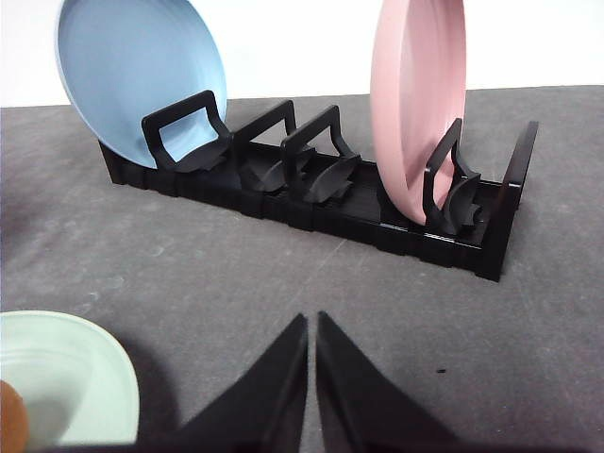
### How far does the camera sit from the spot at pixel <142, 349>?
About 272 mm

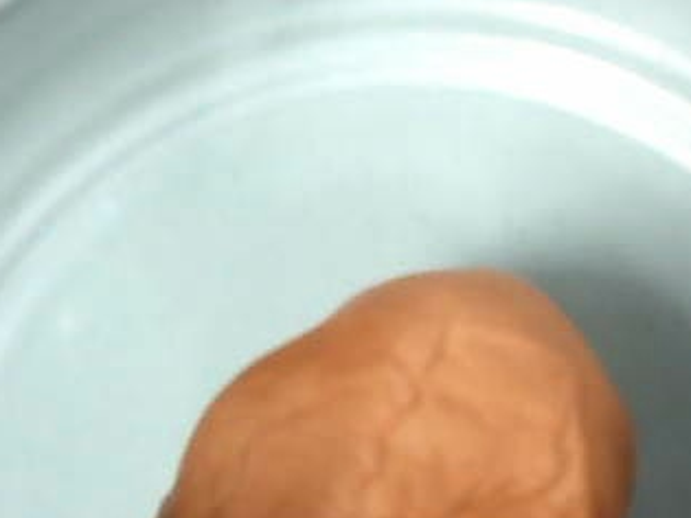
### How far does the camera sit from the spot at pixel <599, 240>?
About 146 mm

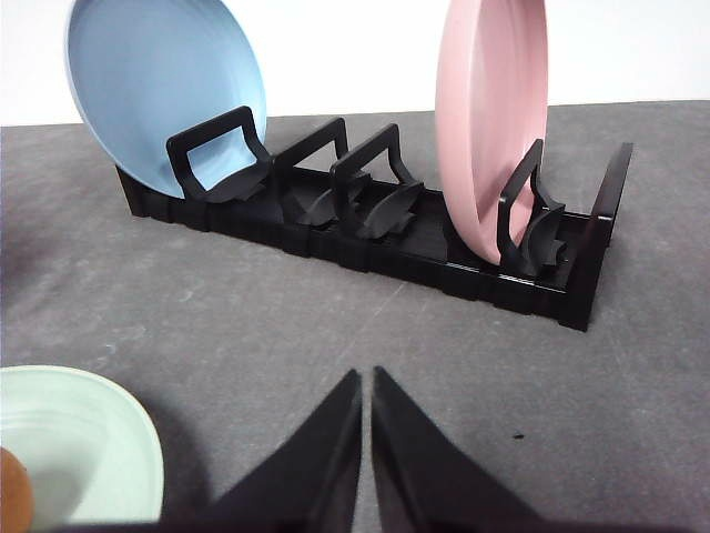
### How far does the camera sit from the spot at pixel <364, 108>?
About 702 mm

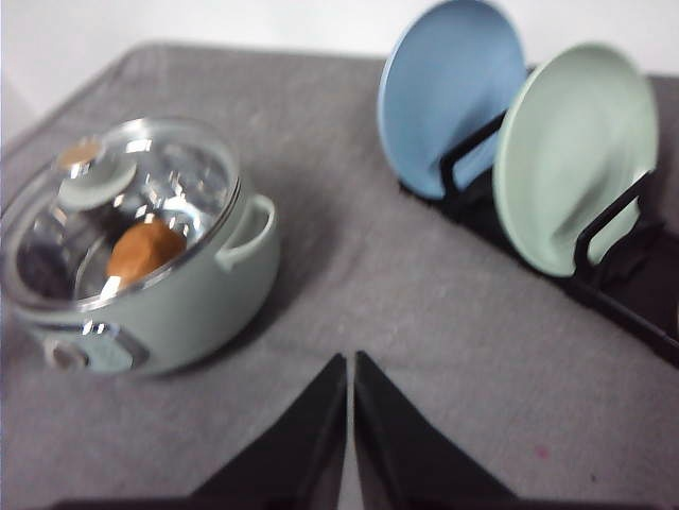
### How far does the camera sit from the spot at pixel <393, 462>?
About 75 mm

